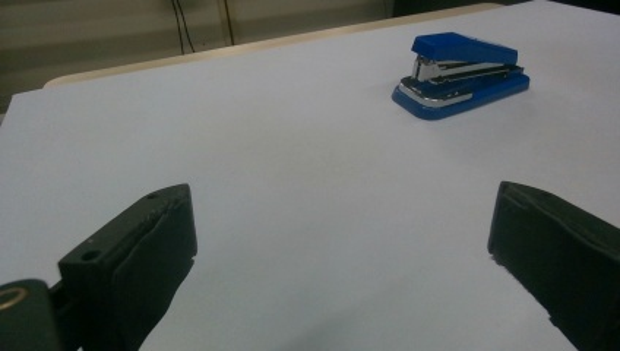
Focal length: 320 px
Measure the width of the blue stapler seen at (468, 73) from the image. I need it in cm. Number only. 6.6
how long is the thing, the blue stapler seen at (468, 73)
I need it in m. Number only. 0.112
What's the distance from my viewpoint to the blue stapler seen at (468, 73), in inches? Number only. 11.1
